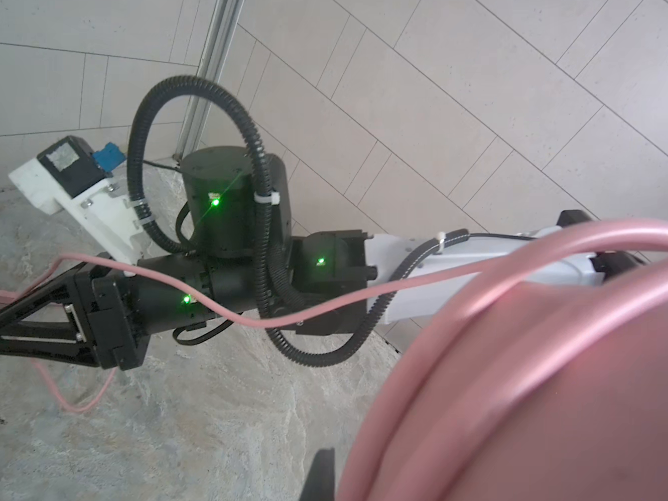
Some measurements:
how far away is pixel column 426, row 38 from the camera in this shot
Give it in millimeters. 588 mm, roughly.
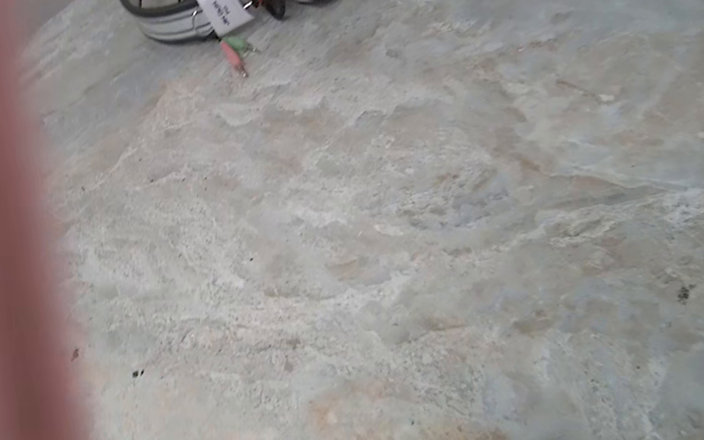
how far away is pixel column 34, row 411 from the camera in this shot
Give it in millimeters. 269 mm, roughly.
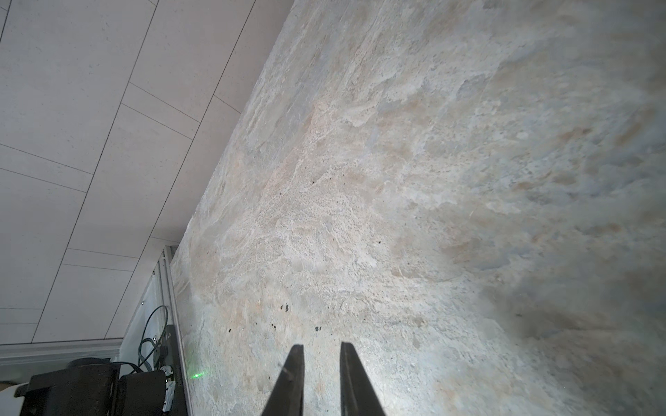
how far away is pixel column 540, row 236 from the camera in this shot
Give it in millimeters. 129 mm, roughly.
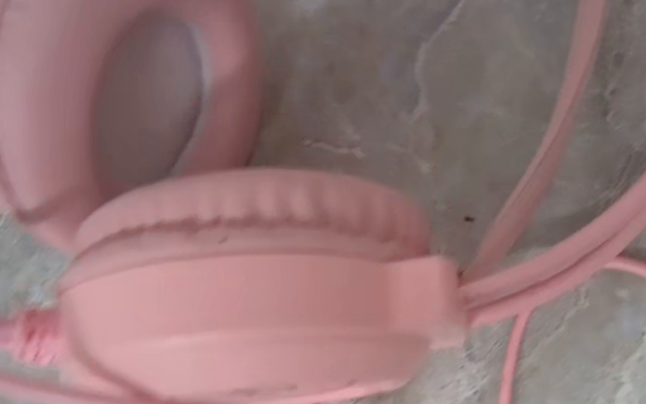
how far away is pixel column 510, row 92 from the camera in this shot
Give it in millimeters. 198 mm, roughly.
